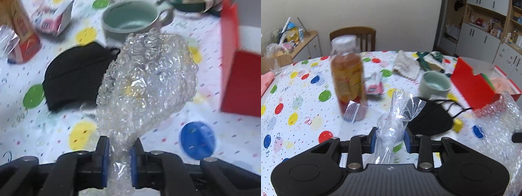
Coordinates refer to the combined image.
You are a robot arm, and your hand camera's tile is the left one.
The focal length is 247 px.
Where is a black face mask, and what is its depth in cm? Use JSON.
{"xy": [75, 77], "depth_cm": 33.6}
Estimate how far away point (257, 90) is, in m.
0.247
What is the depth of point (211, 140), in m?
0.277
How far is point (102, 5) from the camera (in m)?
0.519
